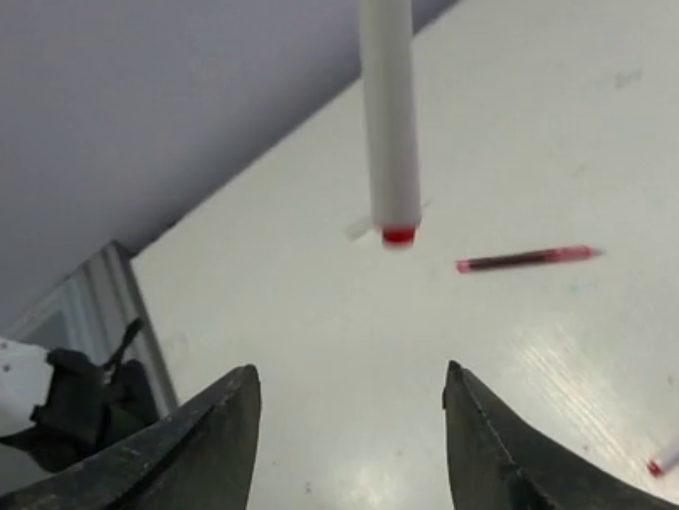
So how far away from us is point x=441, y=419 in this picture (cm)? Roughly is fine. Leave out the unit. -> 51
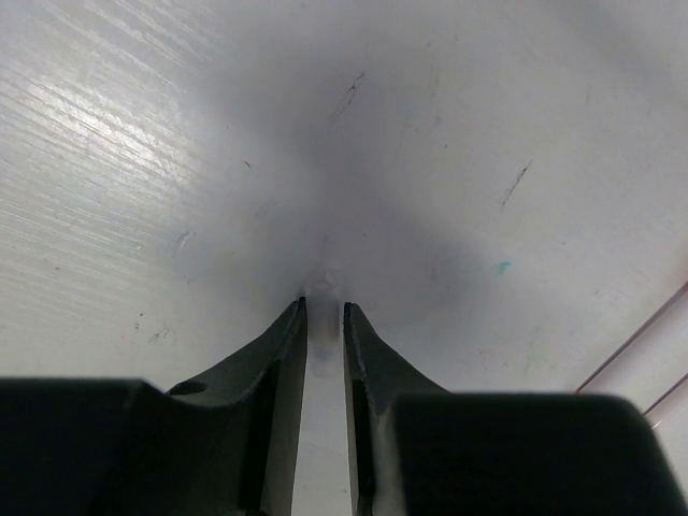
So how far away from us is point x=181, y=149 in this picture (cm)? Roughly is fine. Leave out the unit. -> 12
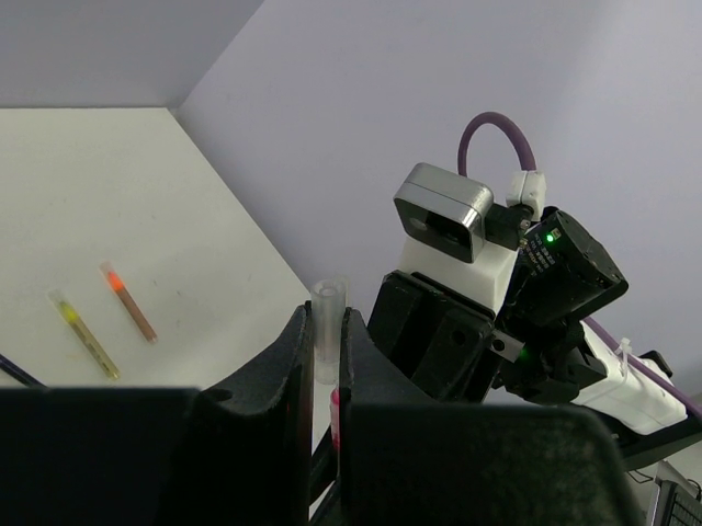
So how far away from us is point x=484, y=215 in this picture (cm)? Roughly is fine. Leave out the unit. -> 19
